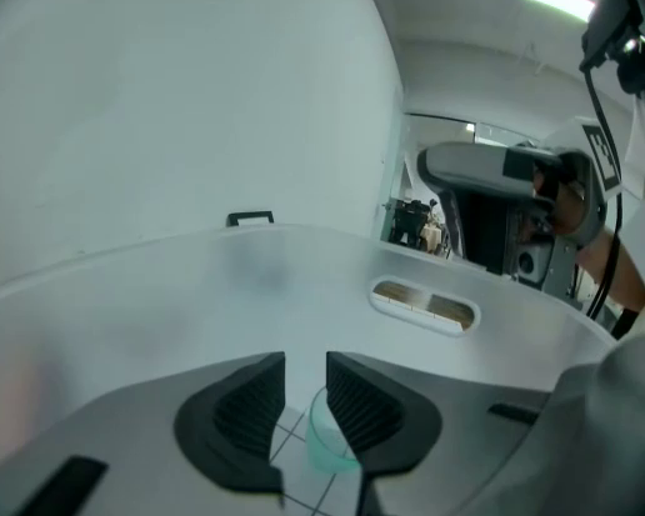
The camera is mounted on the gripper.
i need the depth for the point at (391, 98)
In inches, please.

I'd say 50.2 in.

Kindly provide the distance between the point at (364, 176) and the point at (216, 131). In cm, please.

They're about 98.1 cm apart.

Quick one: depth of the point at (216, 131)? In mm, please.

Maybe 324 mm.

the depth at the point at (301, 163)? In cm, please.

I'd estimate 60.1 cm.

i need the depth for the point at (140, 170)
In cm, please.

22.2 cm from the camera.

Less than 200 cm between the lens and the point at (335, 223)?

yes

